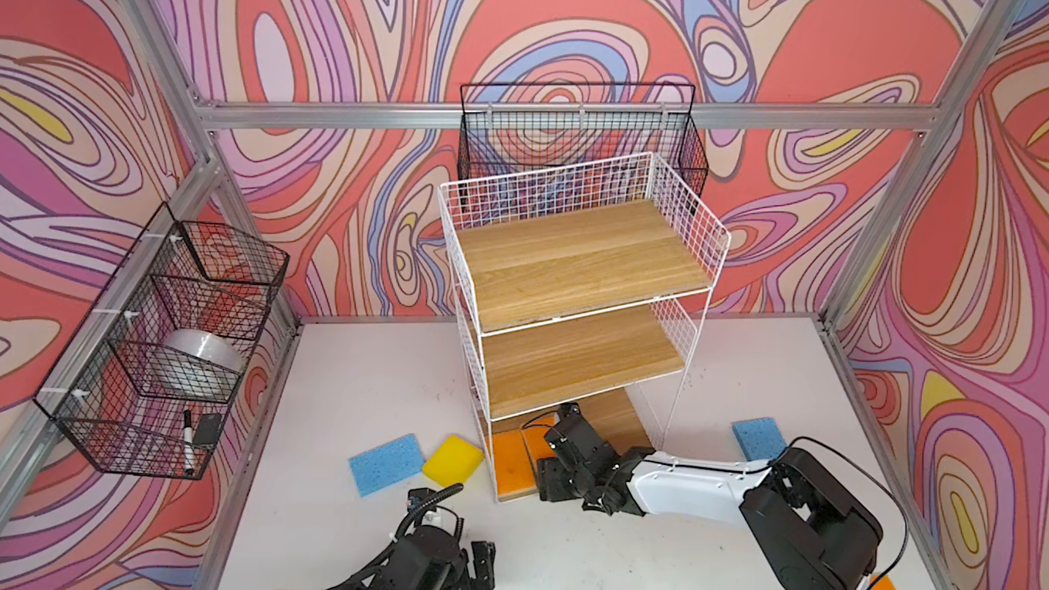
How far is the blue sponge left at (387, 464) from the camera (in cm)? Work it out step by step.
Endpoints: (355, 478), (419, 451)
True size ≈ 11.6 cm
Size in the image = √((419 - 355)² + (478 - 451)²) = 69 px
Focal length ≈ 570 px
Depth = focal length · true size / size in the image = 570 · 11.6 / 69 = 95.8 cm
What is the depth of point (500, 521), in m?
0.936
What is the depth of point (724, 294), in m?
1.262
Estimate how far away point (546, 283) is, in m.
0.699
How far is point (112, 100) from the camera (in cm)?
75.8
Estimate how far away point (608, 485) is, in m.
0.710
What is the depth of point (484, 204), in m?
0.762
